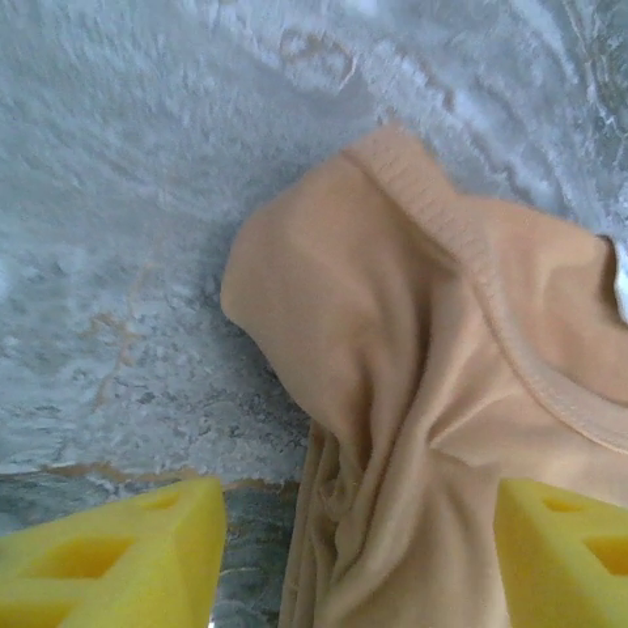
Q1. Looking at the wrist feed, should the fingers be moved up or down to point at the cloth at pixel <452, 343>?
A1. Up

Q2. Work out how far left or right the cloth at pixel <452, 343> is from the claw. [meters]
A2. 0.02 m to the right

Q3. Estimate how far from the lens the cloth at pixel <452, 343> is. [meters]
A3. About 0.11 m

